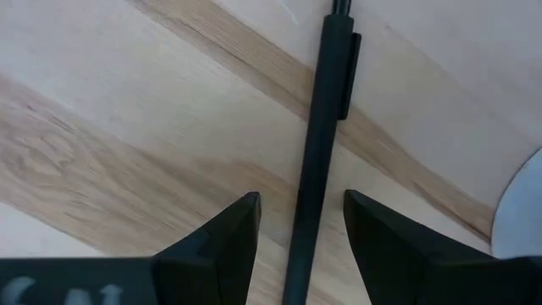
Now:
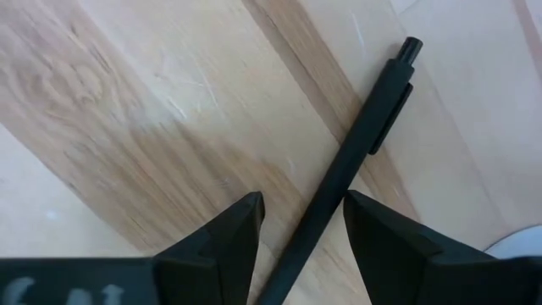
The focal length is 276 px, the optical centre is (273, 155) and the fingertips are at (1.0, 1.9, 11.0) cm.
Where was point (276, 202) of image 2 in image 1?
[265, 196]
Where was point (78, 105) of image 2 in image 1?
[60, 170]
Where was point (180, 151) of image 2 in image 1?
[160, 179]
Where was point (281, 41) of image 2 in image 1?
[208, 43]
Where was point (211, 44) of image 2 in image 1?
[144, 73]
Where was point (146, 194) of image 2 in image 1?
[146, 227]
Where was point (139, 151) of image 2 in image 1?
[125, 192]
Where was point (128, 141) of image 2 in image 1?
[113, 186]
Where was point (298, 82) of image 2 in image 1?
[240, 75]
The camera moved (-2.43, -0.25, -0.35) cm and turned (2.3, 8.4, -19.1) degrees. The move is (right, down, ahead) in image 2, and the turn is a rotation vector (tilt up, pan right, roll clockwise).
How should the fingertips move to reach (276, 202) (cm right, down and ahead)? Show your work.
Match in image 1: (265, 196)
Lens distortion: small
Corrected for the turn = (265, 196) rotated by (-2.3, -8.4, 19.1) degrees = (209, 196)
Parallax in x = 209 - 276 = -67 px
Pixels from centre = 209 - 273 = -64 px
Depth = (focal length × move right - pixels from centre × move ahead) / parallax = (276 × (-2.43) - (-64) × (-0.35)) / (-67) = (-670.68 - 22.4) / (-67) = -693.08 / (-67) = 10.3 cm
Right of the camera = (x - centre x) × depth / focal length = (276 - 273) × 10.3 / 276 = 0.1 cm
Down from the camera = (y - centre y) × depth / focal length = (202 - 155) × 10.3 / 276 = 1.8 cm
Offset = (right, down, depth) - fingertips = (0.1, 1.8, 10.3) - (1.0, 1.9, 11.0) = (-0.9, -0.1, -0.7) cm
Between the fingers? yes
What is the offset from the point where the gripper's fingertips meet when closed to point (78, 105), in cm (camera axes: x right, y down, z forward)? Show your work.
Match in image 1: (60, 170)
Lens distortion: small
Corrected for the turn = (60, 170) rotated by (-2.3, -8.4, 19.1) degrees = (-6, 96)
Parallax in x = -6 - 78 = -84 px
Pixels from centre = -6 - 273 = -279 px
Depth = (focal length × move right - pixels from centre × move ahead) / parallax = (276 × (-2.43) - (-279) × (-0.35)) / (-84) = (-670.68 - 97.65) / (-84) = -768.33 / (-84) = 9.1 cm
Right of the camera = (x - centre x) × depth / focal length = (78 - 273) × 9.1 / 276 = -6.4 cm
Down from the camera = (y - centre y) × depth / focal length = (105 - 155) × 9.1 / 276 = -1.6 cm
Offset = (right, down, depth) - fingertips = (-6.4, -1.6, 9.1) - (1.0, 1.9, 11.0) = (-7.4, -3.5, -1.9) cm
Between the fingers? no
